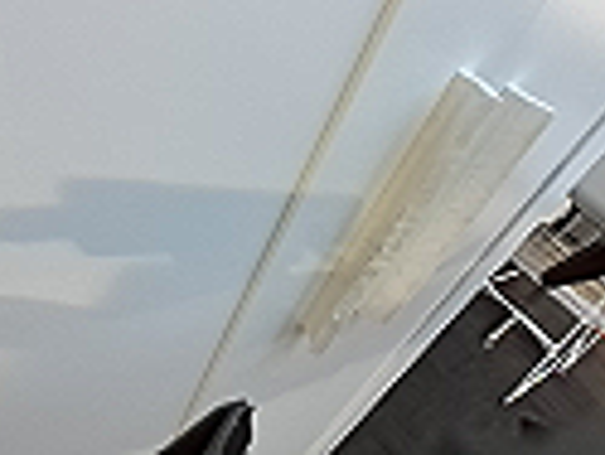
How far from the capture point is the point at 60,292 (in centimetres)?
18.9

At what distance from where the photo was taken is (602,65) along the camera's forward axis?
360 millimetres

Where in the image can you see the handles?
(433, 205)

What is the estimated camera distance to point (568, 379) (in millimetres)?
2048

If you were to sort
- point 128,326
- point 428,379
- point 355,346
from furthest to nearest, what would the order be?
point 428,379 > point 355,346 > point 128,326

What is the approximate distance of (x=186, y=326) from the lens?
10.43 inches

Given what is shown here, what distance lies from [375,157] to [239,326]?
0.15 m

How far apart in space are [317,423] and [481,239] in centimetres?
39.4

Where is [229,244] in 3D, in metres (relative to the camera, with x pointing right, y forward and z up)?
(-0.039, 0.232, -0.009)

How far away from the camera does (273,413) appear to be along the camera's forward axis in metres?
0.49

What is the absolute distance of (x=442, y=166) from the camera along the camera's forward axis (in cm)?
23.8

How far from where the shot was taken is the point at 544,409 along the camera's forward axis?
1.80 metres

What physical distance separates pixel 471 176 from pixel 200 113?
19.8 cm

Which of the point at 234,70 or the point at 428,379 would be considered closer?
the point at 234,70

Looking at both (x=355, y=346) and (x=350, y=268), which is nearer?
(x=350, y=268)

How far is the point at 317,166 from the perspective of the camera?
0.22m

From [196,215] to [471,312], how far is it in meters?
2.22

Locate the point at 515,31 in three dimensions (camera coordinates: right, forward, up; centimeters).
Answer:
(11.7, 24.2, 10.8)
